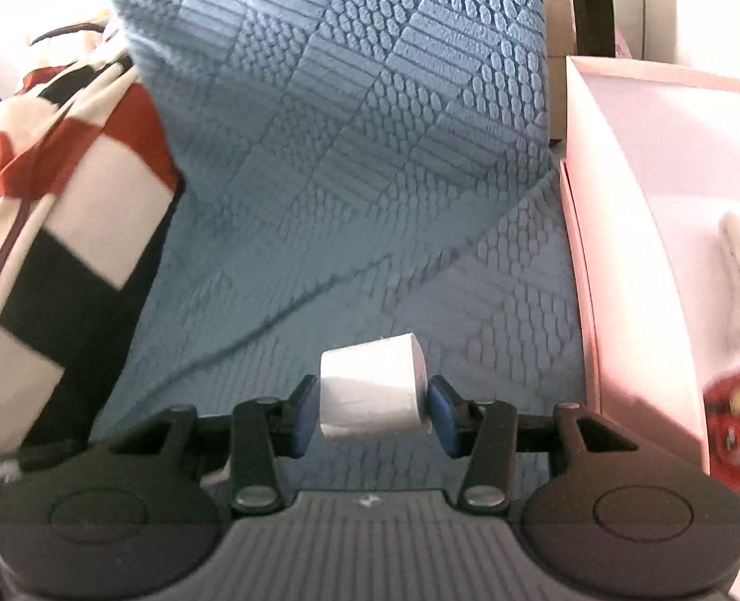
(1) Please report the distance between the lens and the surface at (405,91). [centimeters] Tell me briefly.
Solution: The camera is separated from the surface at (405,91) by 26.3cm.
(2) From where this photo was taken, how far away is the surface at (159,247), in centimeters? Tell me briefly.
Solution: Looking through the camera, the surface at (159,247) is about 33.9cm away.
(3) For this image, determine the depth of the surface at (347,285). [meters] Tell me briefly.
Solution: In camera coordinates, the surface at (347,285) has a depth of 0.284m.
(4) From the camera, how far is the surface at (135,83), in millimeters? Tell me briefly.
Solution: The camera sees the surface at (135,83) at a depth of 299mm.
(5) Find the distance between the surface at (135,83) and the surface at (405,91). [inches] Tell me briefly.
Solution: The vector from the surface at (135,83) to the surface at (405,91) has a length of 10.9in.
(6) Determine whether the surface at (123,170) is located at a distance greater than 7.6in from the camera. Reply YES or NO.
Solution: YES
